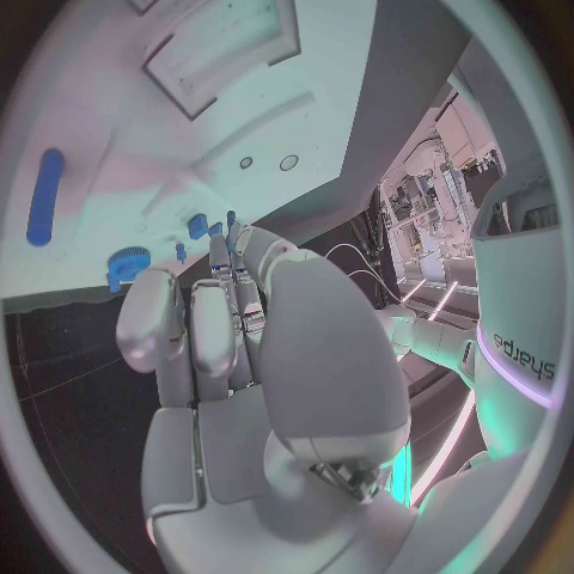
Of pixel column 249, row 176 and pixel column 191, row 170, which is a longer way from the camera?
pixel column 249, row 176
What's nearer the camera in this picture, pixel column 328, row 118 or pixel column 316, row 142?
pixel column 328, row 118
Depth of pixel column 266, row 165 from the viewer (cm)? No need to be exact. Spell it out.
fifteen centimetres
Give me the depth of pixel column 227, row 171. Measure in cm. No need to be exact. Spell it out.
thirteen centimetres
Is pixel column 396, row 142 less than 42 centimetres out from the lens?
yes
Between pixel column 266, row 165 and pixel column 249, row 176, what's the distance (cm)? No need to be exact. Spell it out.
two centimetres
